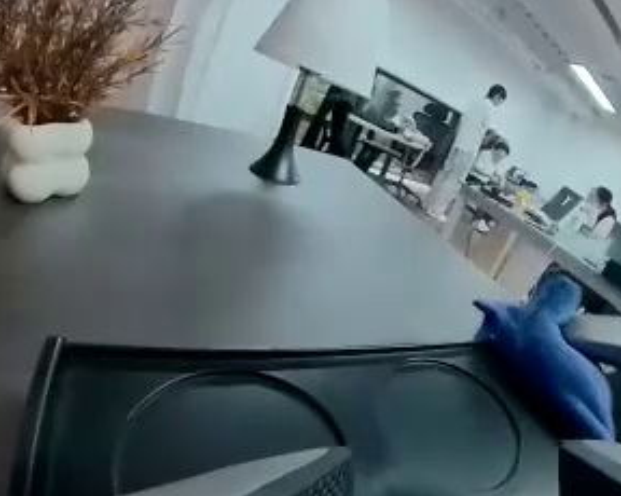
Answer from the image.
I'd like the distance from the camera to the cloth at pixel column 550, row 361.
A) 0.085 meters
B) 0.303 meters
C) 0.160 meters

C)

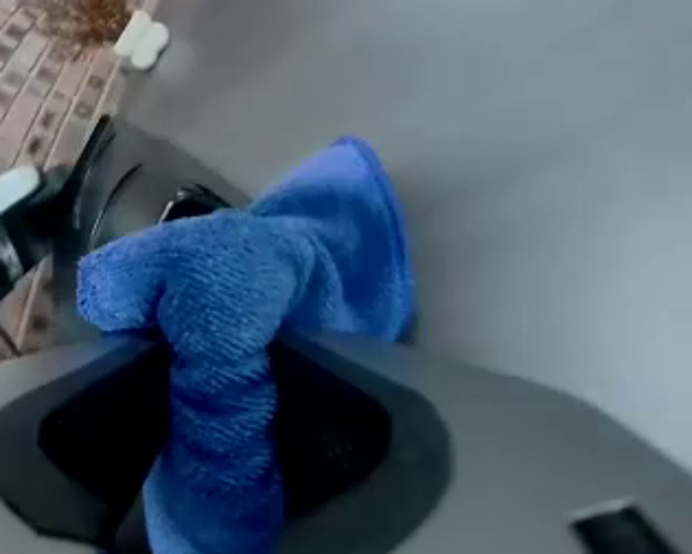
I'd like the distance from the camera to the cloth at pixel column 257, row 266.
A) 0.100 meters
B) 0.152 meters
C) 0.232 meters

A)

